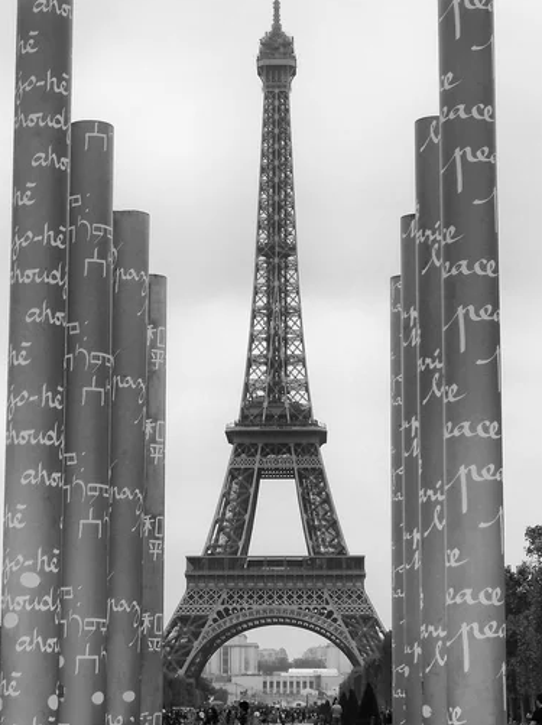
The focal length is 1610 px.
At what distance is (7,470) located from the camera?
17.2 meters

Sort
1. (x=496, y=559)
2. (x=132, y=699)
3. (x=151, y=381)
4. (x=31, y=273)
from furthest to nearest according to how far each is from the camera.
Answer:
(x=151, y=381) > (x=132, y=699) > (x=31, y=273) > (x=496, y=559)

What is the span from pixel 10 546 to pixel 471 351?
538 centimetres

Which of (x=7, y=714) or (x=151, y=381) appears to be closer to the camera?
(x=7, y=714)

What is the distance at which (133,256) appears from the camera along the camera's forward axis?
2249 cm

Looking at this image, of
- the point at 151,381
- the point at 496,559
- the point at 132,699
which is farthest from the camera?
the point at 151,381

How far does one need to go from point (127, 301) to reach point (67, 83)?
15.7 feet

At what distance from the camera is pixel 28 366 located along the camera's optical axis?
17326 mm

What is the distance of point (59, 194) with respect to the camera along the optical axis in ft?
58.6

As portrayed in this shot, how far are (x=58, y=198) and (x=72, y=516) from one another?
408cm

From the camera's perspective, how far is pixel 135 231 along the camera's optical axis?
22470 millimetres

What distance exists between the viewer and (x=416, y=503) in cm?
2247

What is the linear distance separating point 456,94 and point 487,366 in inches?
106

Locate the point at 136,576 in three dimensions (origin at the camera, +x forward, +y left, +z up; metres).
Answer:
(21.81, 1.82, -2.90)

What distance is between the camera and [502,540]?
49.1 ft

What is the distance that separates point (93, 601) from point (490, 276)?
7.02m

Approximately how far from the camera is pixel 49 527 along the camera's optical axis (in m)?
17.0

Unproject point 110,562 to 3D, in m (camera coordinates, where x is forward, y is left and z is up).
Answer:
(21.62, 2.15, -2.68)

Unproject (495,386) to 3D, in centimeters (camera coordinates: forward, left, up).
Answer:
(1508, -209, -22)

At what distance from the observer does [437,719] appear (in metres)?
19.3

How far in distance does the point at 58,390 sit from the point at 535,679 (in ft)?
183

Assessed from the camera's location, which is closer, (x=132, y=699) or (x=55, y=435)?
(x=55, y=435)

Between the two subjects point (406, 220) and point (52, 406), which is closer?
point (52, 406)
